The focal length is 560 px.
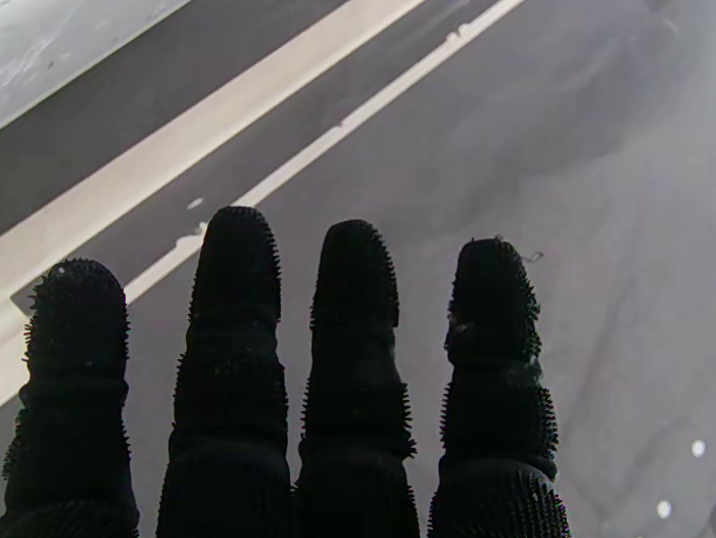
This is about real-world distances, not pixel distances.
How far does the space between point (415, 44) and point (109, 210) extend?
1.073 feet

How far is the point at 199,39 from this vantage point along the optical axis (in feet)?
1.498

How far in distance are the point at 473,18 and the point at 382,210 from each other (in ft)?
0.740

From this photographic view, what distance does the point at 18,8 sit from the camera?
282 millimetres

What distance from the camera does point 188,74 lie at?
1.494ft

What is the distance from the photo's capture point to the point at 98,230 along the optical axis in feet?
1.427

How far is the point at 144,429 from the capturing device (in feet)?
1.488

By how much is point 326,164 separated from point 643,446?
51.8 centimetres

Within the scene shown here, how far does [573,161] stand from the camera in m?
0.635

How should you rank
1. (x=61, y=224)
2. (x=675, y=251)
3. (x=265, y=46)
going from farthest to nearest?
(x=675, y=251)
(x=265, y=46)
(x=61, y=224)

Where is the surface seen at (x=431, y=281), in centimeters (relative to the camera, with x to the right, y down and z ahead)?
(7.4, 1.2, 57.1)

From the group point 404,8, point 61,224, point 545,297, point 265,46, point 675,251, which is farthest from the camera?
point 675,251

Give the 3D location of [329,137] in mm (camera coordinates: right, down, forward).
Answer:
(-27, -123, 514)

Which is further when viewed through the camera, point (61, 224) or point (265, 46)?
point (265, 46)

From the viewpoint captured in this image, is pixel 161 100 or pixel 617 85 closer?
pixel 161 100

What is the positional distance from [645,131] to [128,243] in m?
0.597

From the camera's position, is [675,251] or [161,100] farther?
[675,251]

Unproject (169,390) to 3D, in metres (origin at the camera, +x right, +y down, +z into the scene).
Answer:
(-0.156, 0.099, 0.462)

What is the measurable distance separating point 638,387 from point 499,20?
0.457 meters

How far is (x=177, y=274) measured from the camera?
465 mm

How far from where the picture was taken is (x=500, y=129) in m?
0.593

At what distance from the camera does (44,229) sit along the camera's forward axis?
41.8cm

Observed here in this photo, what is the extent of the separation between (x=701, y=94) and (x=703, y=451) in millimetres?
454
